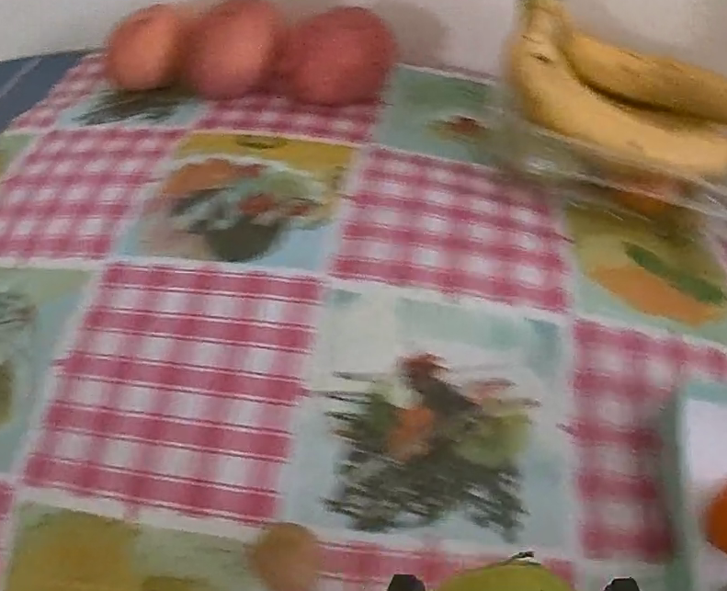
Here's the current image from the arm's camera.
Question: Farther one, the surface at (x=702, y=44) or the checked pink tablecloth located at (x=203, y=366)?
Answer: The surface at (x=702, y=44) sits farther back.

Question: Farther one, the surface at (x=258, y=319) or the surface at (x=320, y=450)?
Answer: The surface at (x=258, y=319) sits farther back.

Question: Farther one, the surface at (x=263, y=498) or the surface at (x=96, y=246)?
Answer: The surface at (x=96, y=246) sits farther back.

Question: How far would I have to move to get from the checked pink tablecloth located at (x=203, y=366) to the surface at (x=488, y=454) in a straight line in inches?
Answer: Around 5.2 inches.

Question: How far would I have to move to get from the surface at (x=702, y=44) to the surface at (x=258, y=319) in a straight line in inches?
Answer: 15.6 inches or so.

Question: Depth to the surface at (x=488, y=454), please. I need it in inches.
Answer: I'd say 8.9 inches.

